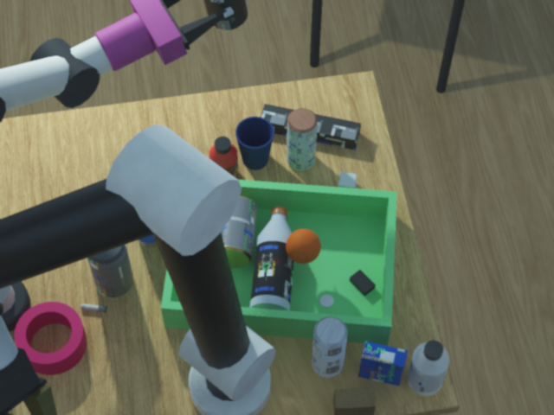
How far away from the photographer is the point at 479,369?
113.60 inches

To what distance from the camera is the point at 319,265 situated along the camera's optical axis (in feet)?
6.562

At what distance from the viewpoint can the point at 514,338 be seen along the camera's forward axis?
2930 mm

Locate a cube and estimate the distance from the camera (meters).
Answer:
(347, 180), 2.059 meters

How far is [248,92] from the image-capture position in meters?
2.197

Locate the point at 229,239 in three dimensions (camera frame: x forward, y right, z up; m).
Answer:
(1.943, -0.080, -0.054)

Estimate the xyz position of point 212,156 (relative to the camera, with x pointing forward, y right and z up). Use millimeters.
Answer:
(2027, -115, 90)

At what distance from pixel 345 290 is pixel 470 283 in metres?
1.108

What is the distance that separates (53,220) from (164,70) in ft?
6.994

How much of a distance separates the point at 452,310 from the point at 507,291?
160 millimetres

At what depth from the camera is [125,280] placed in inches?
76.30

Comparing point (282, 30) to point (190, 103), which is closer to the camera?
point (190, 103)

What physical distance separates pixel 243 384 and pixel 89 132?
2.153 feet

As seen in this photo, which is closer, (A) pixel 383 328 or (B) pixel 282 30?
(A) pixel 383 328

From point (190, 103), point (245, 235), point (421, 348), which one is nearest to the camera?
point (421, 348)

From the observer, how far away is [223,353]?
1.651m

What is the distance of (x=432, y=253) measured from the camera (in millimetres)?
3055

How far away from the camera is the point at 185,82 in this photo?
334.5 cm
